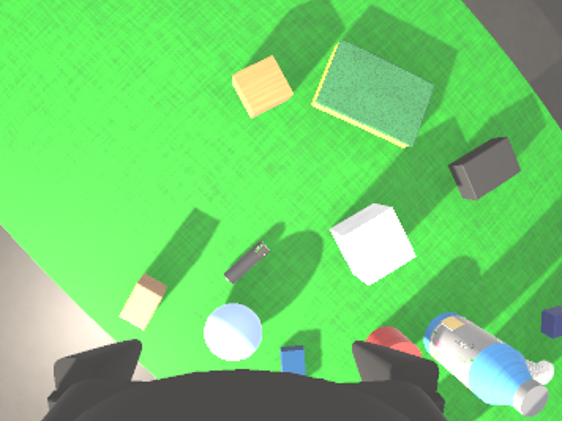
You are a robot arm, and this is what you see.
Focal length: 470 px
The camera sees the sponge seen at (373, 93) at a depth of 444 millimetres.
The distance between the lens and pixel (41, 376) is 1369 millimetres.
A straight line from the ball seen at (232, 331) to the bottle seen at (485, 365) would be 234 millimetres long.
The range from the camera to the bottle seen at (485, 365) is 378 millimetres.
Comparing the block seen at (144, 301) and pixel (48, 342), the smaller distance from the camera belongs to the block seen at (144, 301).
